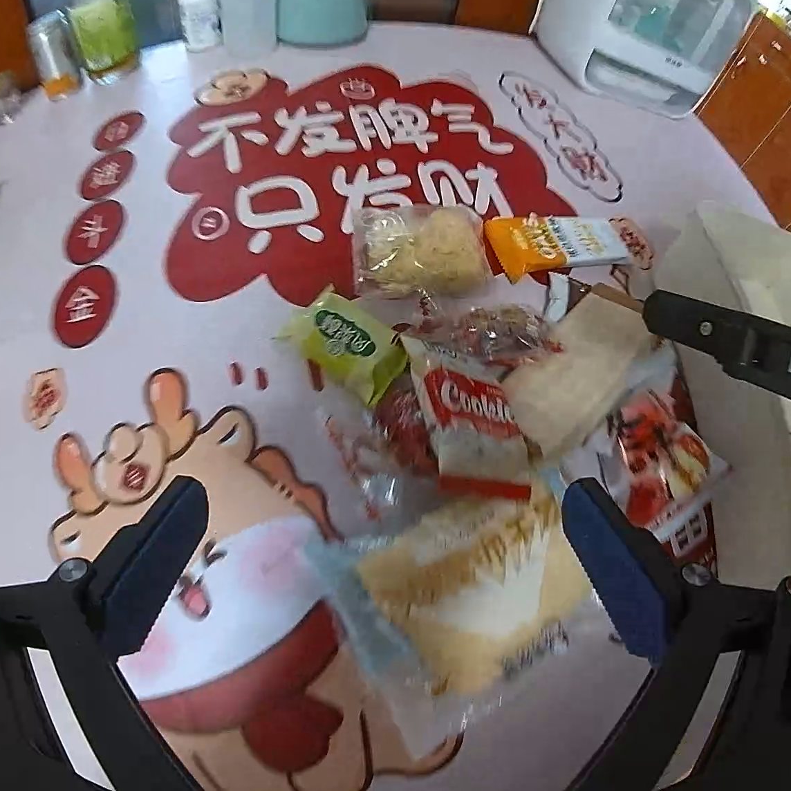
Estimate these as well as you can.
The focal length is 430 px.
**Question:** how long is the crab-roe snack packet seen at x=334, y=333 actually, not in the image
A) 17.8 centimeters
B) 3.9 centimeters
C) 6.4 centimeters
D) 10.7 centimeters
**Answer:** C

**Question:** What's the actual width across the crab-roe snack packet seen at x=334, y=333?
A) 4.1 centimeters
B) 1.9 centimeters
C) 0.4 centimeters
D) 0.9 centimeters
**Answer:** A

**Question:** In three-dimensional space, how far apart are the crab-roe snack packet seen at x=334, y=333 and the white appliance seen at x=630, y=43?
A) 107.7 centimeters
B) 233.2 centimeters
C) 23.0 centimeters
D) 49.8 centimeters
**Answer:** D

